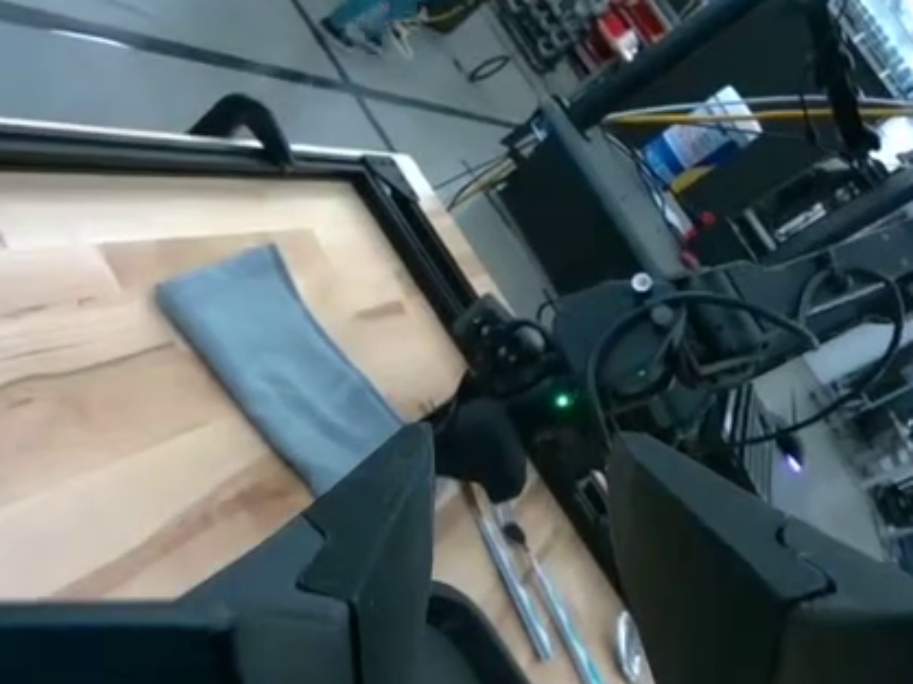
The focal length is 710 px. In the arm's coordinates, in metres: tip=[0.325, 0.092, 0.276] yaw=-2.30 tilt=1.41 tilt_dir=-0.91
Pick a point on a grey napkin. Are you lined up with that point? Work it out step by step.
Grey napkin: pixel (324, 416)
Where the gripper would land if lowered straight down: below the picture
Offset right in the picture: about 0.119 m
Offset up in the picture: about 0.305 m
Picture right, in the arm's axes = (cos(yaw), sin(yaw)) = (cos(-2.30), sin(-2.30)) = (-0.666, -0.746)
Picture up, in the arm's axes = (-sin(yaw), cos(yaw)) = (0.746, -0.666)
Move = offset right * picture right + offset up * picture up = 0.119 * (-0.666, -0.746) + 0.305 * (0.746, -0.666) = (0.148, -0.292) m
Target = tip + move = (0.325, 0.092) + (0.148, -0.292) = (0.473, -0.200) m
Length of the move = sqrt(0.148^2 + (-0.292)^2) = 0.327 m
Lined up (within 0.02 m)? 0.327 >= 0.02, so no
